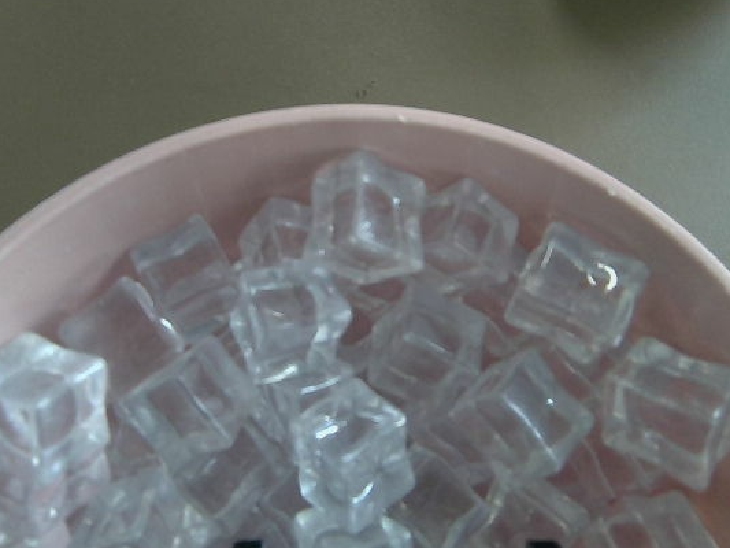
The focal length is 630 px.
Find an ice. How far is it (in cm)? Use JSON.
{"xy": [669, 413], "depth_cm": 14.2}
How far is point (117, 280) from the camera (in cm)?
14.9
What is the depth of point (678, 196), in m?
0.24
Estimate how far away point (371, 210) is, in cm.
14.5
